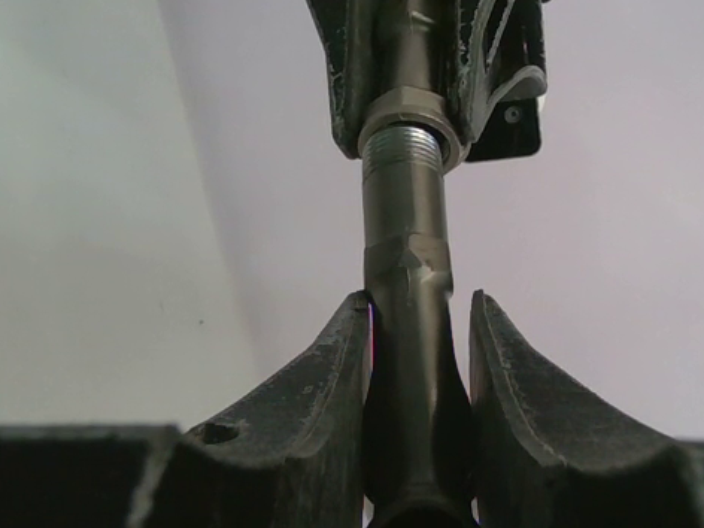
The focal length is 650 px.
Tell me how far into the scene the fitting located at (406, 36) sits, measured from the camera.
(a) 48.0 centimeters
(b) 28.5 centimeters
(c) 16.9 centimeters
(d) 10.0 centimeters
(c) 16.9 centimeters
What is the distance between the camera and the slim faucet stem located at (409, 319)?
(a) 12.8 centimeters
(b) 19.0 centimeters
(a) 12.8 centimeters
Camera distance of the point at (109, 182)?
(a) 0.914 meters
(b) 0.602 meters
(b) 0.602 meters
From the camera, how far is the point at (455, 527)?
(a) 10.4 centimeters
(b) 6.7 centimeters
(a) 10.4 centimeters
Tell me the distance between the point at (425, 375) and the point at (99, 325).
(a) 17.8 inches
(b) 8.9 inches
(a) 17.8 inches
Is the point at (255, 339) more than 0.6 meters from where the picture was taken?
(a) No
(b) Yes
(b) Yes
